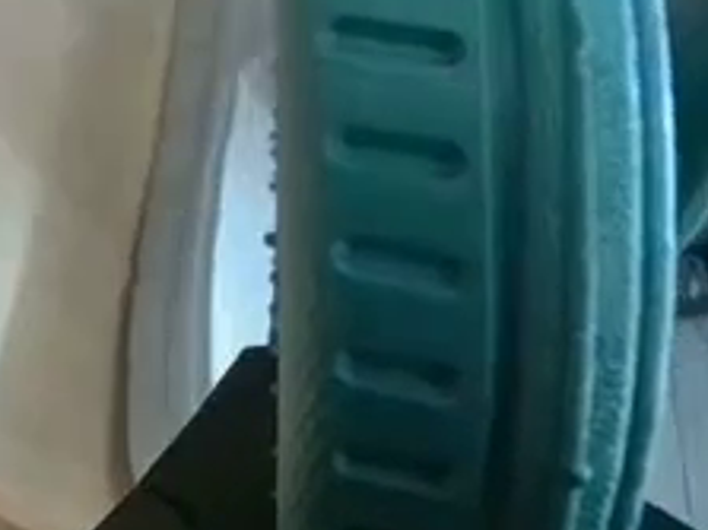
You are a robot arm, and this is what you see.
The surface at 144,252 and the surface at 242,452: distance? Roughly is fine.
192 mm

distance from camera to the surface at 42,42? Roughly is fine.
252 mm

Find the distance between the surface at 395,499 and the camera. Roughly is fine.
61 mm

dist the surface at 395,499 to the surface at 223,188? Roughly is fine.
213 mm

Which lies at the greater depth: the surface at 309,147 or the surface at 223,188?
the surface at 223,188

